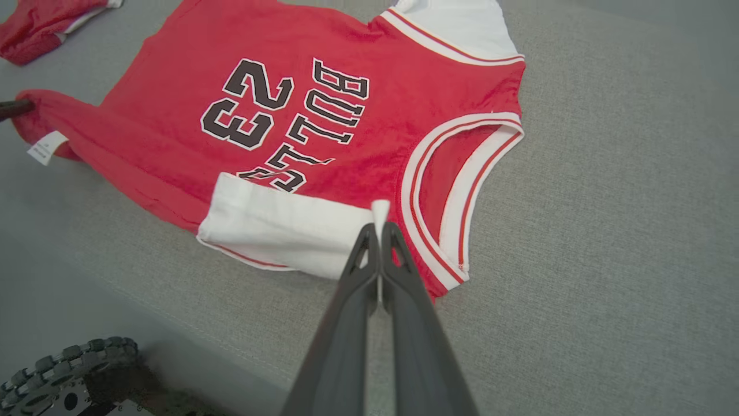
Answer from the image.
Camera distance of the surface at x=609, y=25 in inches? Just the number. 12.6
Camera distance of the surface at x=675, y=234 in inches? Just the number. 8.9
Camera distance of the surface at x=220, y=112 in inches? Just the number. 11.5
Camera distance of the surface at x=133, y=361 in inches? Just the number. 9.7
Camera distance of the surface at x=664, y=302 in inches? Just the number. 8.4
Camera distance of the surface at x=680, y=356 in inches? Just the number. 7.9
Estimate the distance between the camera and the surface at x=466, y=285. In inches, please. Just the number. 9.0
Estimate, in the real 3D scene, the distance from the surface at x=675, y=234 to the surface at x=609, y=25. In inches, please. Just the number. 10.1
